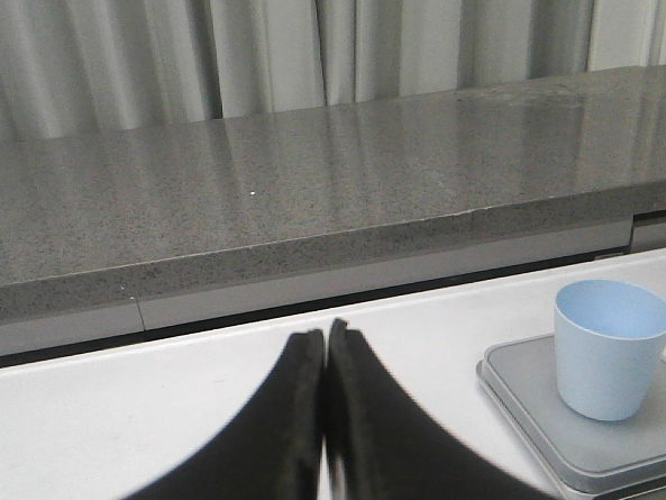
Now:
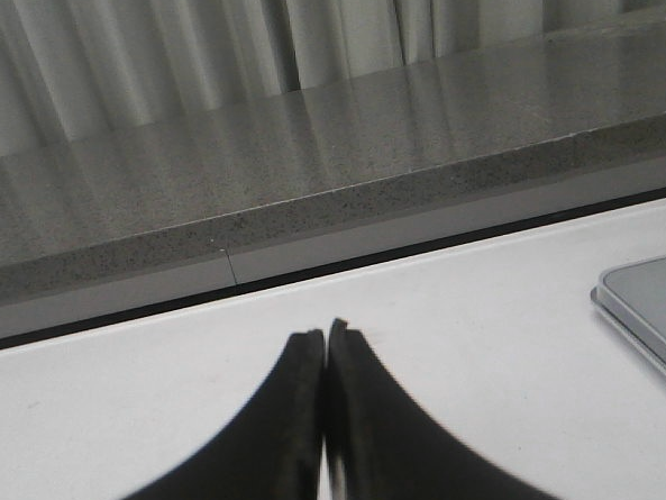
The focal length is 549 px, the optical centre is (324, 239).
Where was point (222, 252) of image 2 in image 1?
[132, 299]
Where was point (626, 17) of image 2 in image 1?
[528, 84]
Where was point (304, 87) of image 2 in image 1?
[227, 116]
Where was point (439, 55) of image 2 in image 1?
[360, 100]
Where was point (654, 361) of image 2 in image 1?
[524, 439]
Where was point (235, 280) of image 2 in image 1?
[143, 326]
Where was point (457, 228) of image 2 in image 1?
[365, 286]
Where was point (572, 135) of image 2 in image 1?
[470, 211]
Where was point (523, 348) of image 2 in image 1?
hidden
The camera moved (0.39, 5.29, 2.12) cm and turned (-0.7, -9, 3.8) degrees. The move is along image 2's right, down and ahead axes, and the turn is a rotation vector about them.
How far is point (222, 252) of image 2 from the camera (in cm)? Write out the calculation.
Same point in image 1: (132, 299)
Lens distortion: small
With the camera's turn undone = (132, 299) rotated by (0.7, 9, -3.8) degrees = (229, 299)
Parallax in y = 299 - 252 = 47 px
Pixels from centre = 299 - 239 = 60 px
Depth = (focal length * move down - pixels from centre * move ahead) / parallax = (549 * 5.29 - 60 * 2.12) / 47 = (2904.21 - 127.2) / 47 = 2777.01 / 47 = 59.1 cm
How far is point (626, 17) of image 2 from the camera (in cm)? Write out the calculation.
Same point in image 1: (528, 84)
Lens distortion: small
With the camera's turn undone = (528, 84) rotated by (0.7, 9, -3.8) degrees = (622, 48)
Parallax in y = 48 - 17 = 31 px
Pixels from centre = 48 - 239 = -191 px
Depth = (focal length * move down - pixels from centre * move ahead) / parallax = (549 * 5.29 - (-191) * 2.12) / 31 = (2904.21 - (-404.92)) / 31 = 3309.13 / 31 = 106.7 cm
